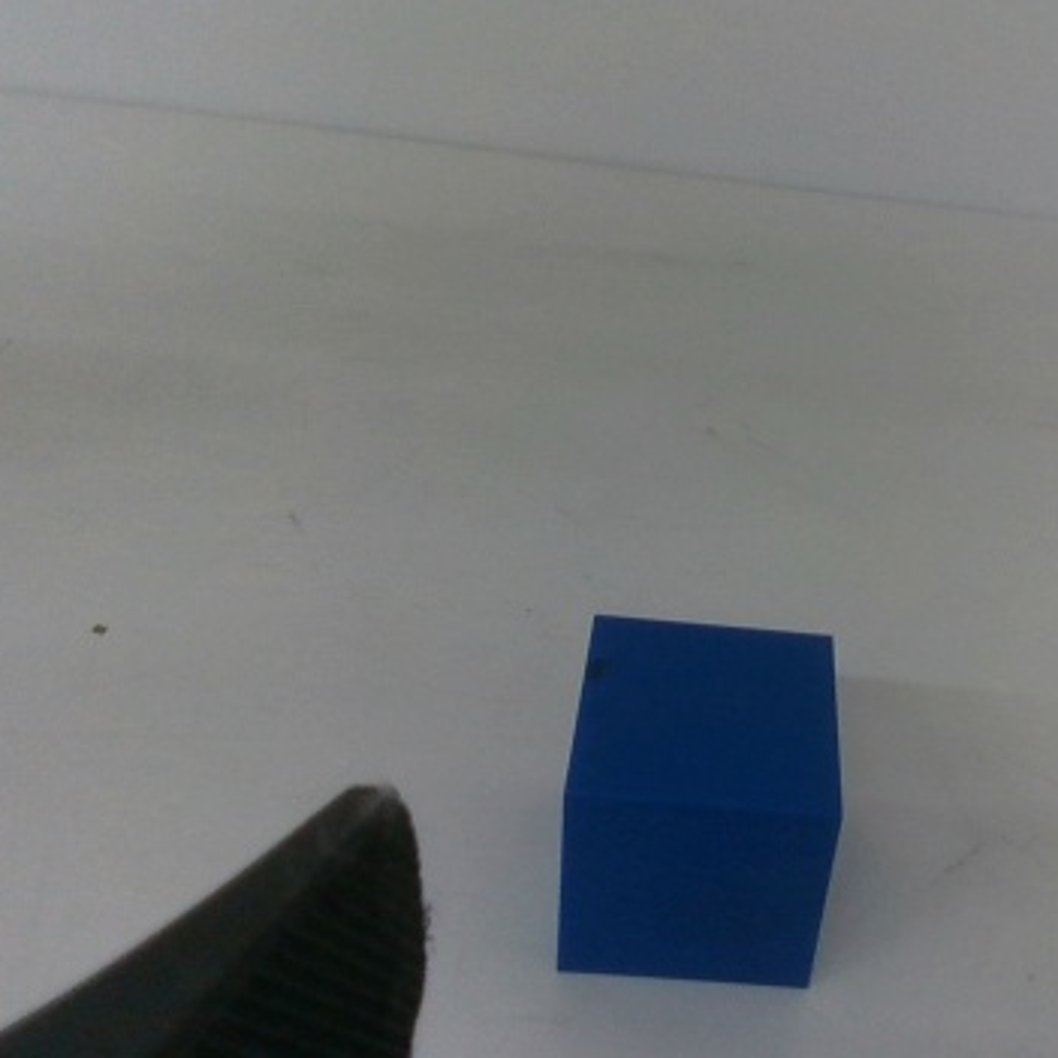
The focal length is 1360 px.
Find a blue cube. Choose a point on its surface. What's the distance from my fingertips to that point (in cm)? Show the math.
Where the fingertips would meet: at (814, 890), depth ≈ 11.9 cm
Blue cube: at (700, 797), depth ≈ 23.9 cm
Forward = object depth − fingertip depth = 23.9 − 11.9 = 12.0 cm
Right of the fingertips ≈ -1.3 cm
Down from the fingertips ≈ 1.6 cm
Total distance = √(forward² + right² + down²) = √(12.0² + (-1.3)² + 1.6²) = 12.2 cm
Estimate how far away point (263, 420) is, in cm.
41.8
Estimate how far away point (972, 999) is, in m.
0.27
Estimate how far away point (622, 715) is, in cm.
25.2
